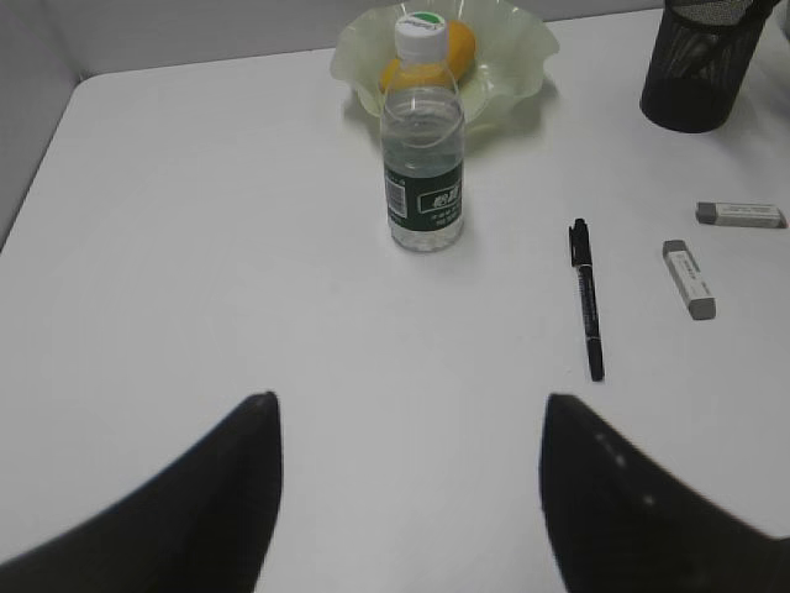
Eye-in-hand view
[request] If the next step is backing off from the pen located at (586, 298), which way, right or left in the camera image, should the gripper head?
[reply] left
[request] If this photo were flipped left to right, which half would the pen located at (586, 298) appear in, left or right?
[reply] left
